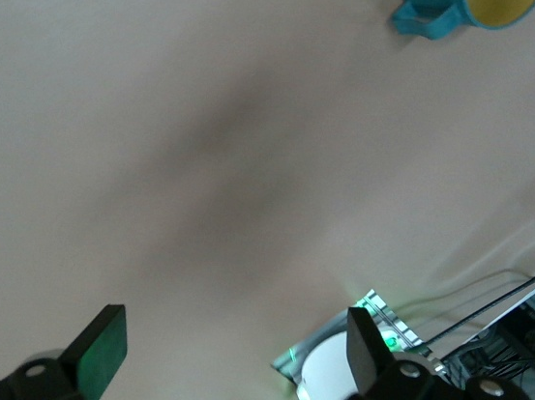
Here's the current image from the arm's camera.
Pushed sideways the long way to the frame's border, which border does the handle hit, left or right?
left

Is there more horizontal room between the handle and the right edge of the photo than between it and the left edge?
no

